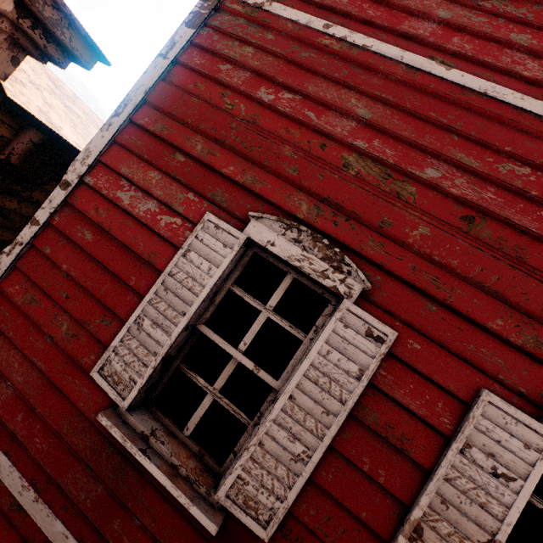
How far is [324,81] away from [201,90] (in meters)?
1.00

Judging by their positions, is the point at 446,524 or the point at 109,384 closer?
the point at 446,524

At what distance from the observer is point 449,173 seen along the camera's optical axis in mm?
1800

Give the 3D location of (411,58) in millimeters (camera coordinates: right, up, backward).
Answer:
(1031, 1567, -1993)

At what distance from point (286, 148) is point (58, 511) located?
2865mm

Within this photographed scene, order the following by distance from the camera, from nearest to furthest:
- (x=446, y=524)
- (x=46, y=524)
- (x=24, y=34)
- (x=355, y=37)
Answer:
(x=446, y=524), (x=46, y=524), (x=355, y=37), (x=24, y=34)

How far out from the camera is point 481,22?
1988 millimetres

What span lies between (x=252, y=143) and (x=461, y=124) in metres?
1.45

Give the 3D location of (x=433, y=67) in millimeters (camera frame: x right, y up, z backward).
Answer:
(1168, 1467, -1952)

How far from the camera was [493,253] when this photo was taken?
64.9 inches

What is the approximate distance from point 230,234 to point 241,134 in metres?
0.83

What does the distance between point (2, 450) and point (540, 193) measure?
12.9ft

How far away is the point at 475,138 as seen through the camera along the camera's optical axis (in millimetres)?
1809

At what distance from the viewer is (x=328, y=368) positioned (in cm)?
161

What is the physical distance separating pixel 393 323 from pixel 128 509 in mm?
1992

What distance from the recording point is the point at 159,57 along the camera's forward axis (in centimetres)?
234

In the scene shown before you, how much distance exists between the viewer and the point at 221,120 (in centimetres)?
214

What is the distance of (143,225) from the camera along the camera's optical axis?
208 centimetres

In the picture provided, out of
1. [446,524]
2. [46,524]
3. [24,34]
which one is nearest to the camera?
[446,524]

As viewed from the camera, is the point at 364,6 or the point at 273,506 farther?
the point at 364,6

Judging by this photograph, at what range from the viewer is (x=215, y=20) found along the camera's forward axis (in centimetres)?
236

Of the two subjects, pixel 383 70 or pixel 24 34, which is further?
pixel 24 34

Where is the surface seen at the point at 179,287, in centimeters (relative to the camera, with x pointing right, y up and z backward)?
(-63, -11, -186)
